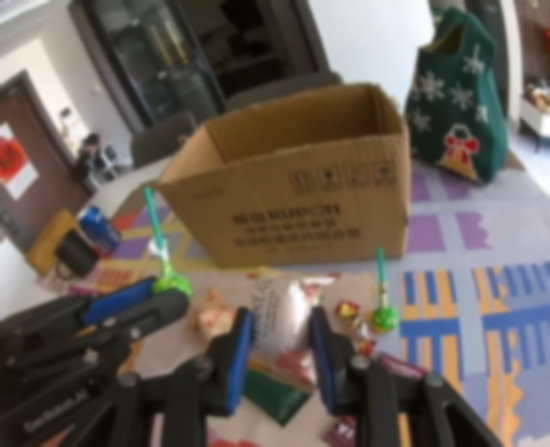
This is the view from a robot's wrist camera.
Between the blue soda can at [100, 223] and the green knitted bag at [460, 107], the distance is 65.7cm.
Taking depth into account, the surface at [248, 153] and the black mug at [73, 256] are 45.6cm apart.
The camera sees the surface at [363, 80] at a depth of 111.1cm.
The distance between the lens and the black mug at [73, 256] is 43.2cm.
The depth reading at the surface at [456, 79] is 21.6cm.
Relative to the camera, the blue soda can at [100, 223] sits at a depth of 44.6cm.
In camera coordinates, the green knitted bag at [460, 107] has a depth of 23.0cm.
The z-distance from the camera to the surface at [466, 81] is 20.8cm.
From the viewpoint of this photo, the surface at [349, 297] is 23.5cm away.
